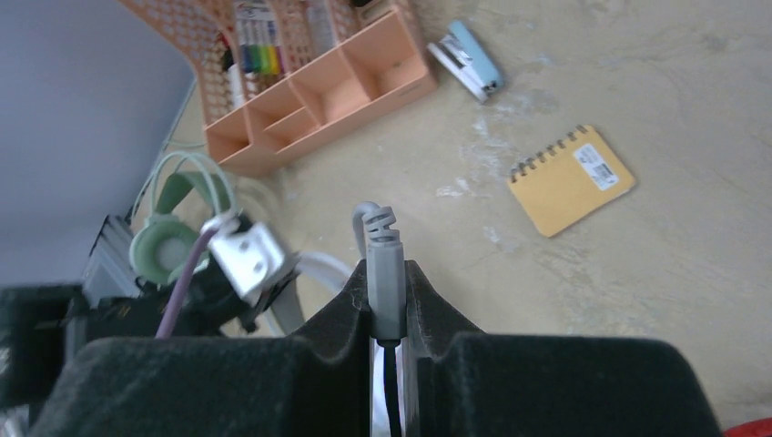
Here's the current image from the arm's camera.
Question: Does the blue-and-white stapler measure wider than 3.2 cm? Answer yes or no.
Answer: yes

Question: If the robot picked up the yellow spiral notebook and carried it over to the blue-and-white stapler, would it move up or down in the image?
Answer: up

